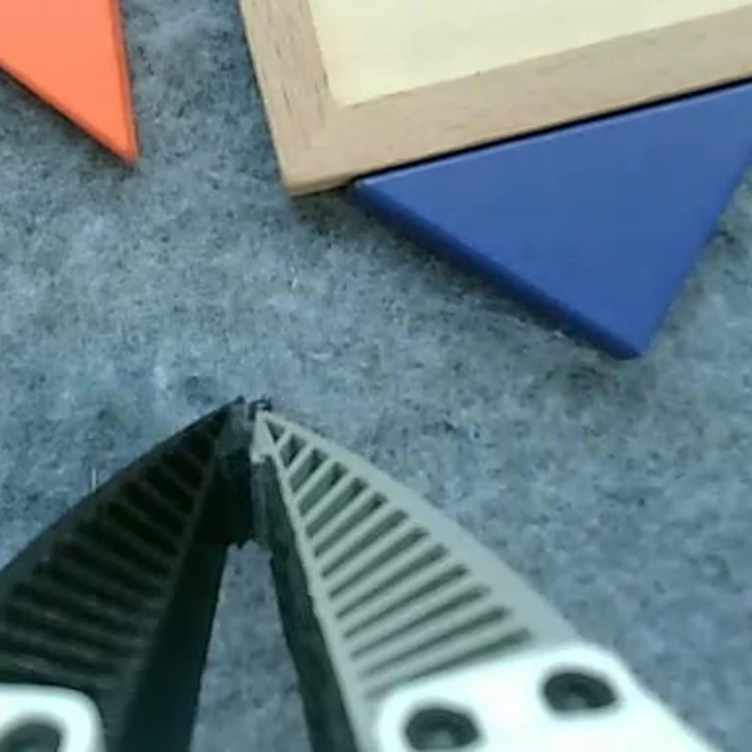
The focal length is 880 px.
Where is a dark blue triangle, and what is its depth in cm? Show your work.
Pixel: (586, 210)
Edges: (570, 125), (628, 357)
Apparent size = √((628 - 570)² + (357 - 125)²) = 239 px
Real size ≈ 3.3 cm
Distance from the camera = focal length · real size / apparent size = 880 · 3.3 / 239 = 12.2 cm
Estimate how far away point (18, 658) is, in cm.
7.9
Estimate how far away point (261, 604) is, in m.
0.13
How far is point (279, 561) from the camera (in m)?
0.10
